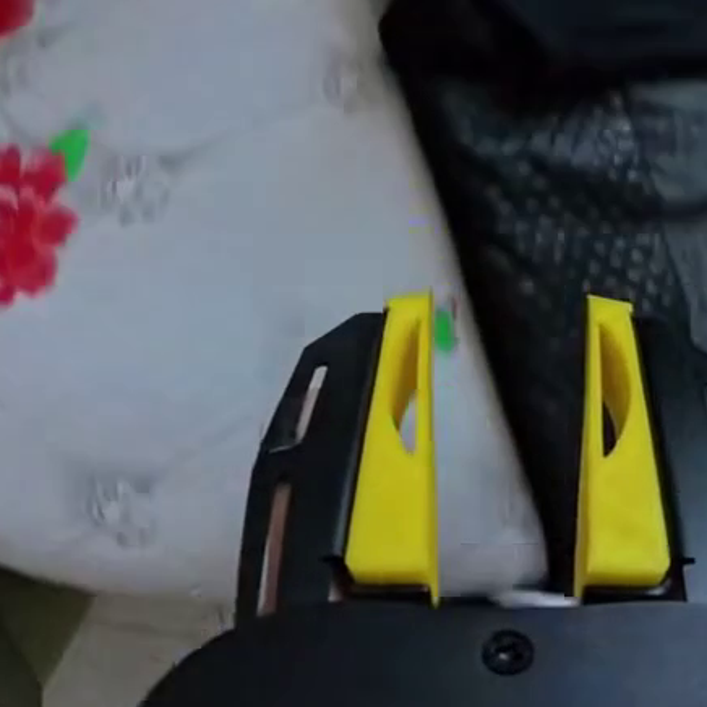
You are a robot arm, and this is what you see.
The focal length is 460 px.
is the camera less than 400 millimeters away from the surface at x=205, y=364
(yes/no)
Yes.
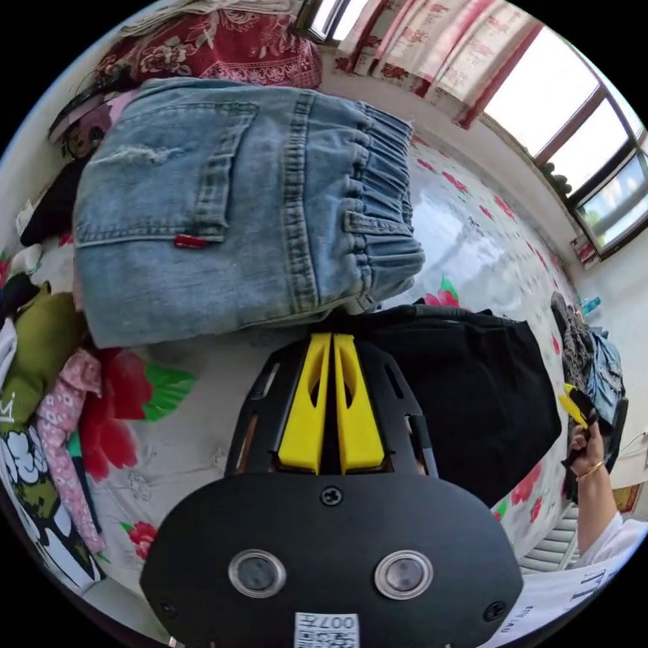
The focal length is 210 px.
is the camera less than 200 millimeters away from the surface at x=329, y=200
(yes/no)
Yes.
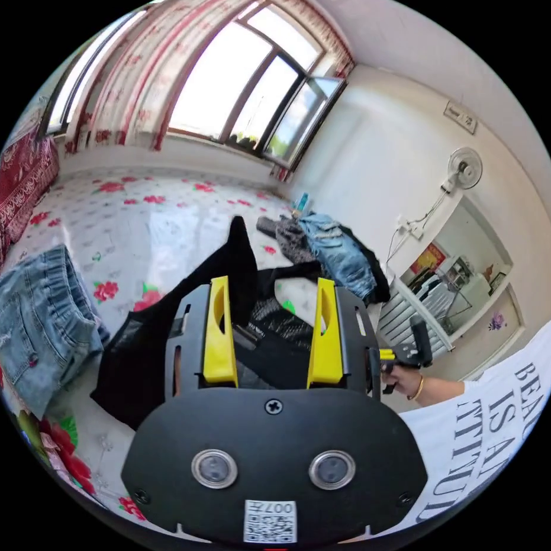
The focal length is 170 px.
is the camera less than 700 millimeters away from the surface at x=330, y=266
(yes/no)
No.
